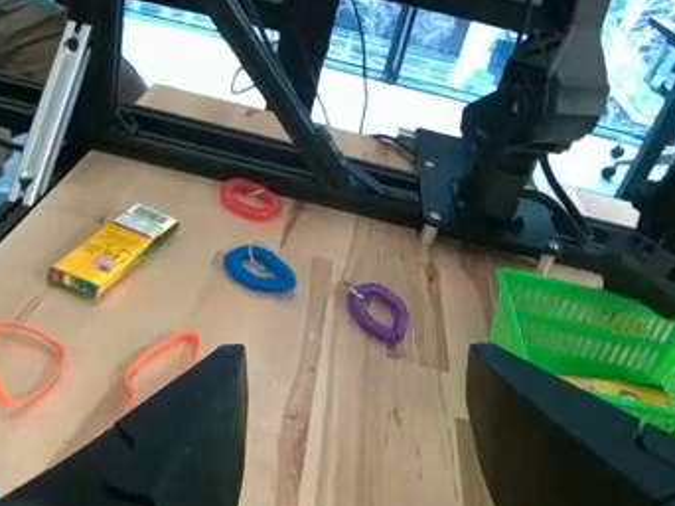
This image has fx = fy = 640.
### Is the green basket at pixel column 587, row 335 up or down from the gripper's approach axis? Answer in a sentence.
Shift down.

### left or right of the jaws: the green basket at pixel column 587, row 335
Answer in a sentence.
For the green basket at pixel column 587, row 335, it's right.

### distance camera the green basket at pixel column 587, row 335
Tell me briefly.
Estimated at 17.7 in.

